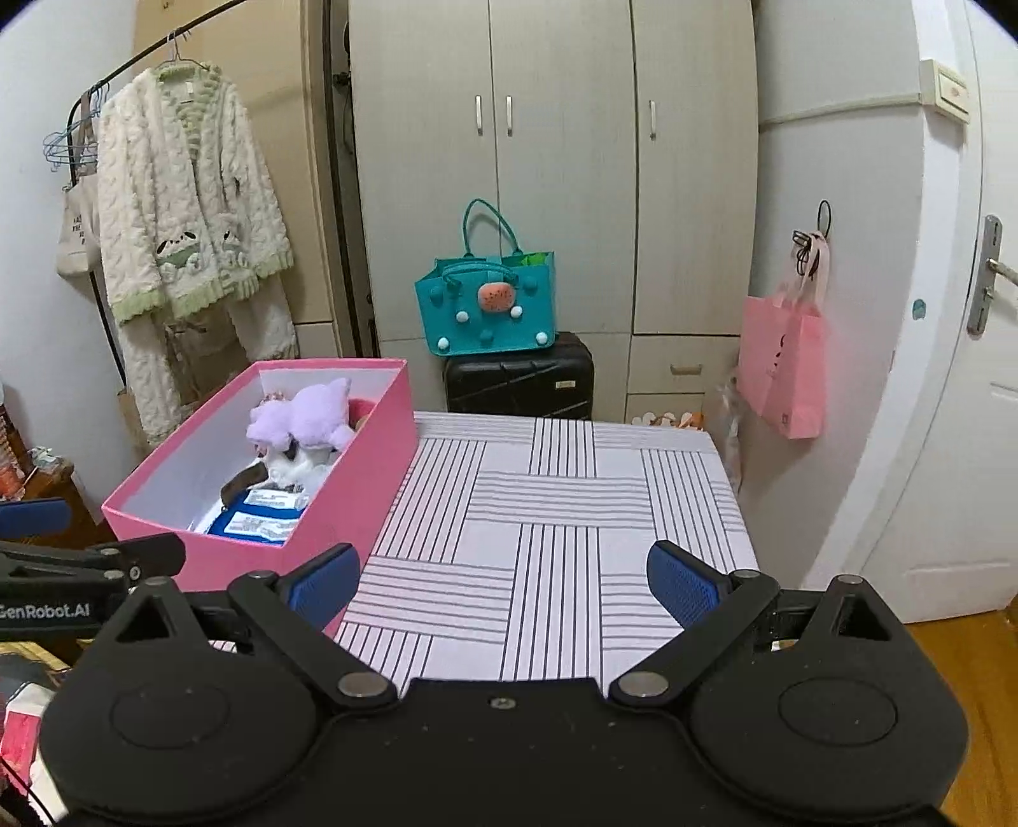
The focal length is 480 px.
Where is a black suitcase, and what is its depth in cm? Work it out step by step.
Position in the image: (553, 380)
Edge pixels: (444, 367), (593, 376)
Apparent size = sqrt((593 - 444)^2 + (376 - 367)^2) = 149 px
Real size ≈ 34.7 cm
Depth = focal length * real size / apparent size = 480 * 34.7 / 149 = 111.8 cm
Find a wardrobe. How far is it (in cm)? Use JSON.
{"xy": [606, 121], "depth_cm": 94.3}
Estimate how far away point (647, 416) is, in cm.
139.0
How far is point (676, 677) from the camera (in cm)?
5.6
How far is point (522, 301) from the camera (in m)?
1.016
